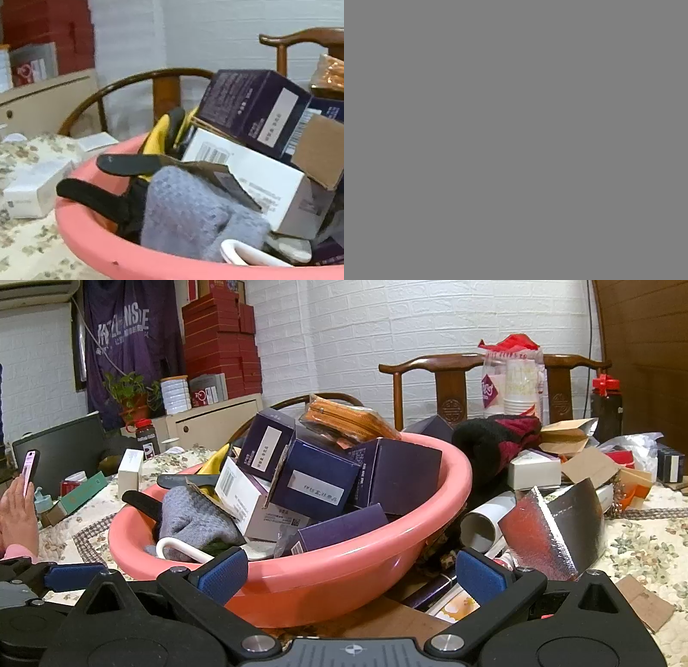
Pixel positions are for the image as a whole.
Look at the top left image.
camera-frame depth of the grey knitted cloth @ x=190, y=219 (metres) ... 0.2
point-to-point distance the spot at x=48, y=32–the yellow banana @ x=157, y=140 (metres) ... 1.2
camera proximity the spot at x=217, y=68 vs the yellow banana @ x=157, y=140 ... yellow banana @ x=157, y=140
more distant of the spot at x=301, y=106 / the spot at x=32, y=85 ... spot at x=32, y=85
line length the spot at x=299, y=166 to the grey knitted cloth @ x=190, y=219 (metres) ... 0.1
